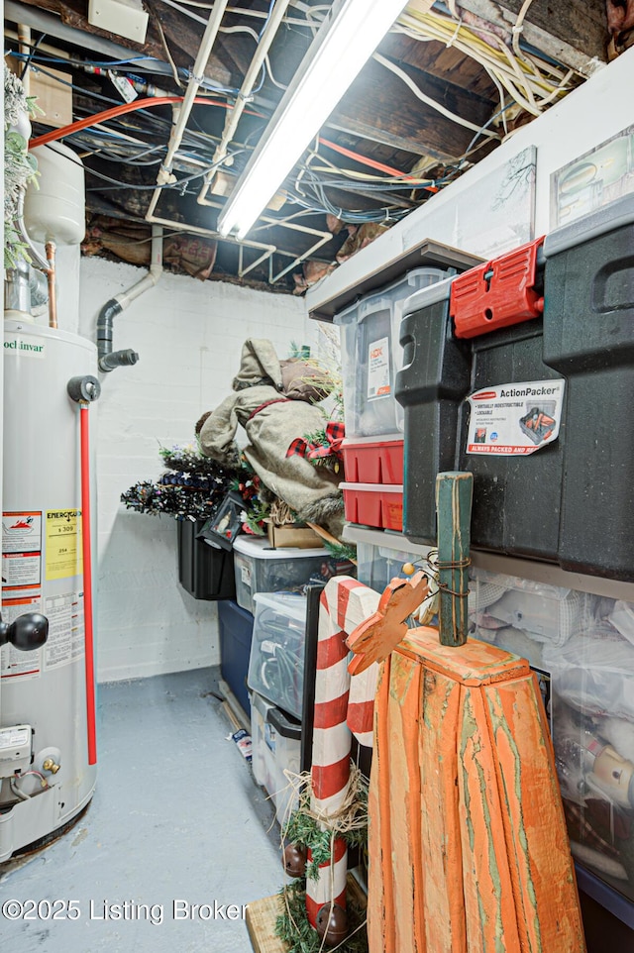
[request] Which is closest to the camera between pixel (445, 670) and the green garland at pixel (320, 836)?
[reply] Pixel (445, 670), I think.
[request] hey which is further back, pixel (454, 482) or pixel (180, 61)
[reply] pixel (180, 61)
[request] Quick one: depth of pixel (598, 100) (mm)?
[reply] Roughly 1239mm from the viewpoint.
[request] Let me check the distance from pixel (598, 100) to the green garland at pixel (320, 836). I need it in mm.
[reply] Roughly 1631mm.
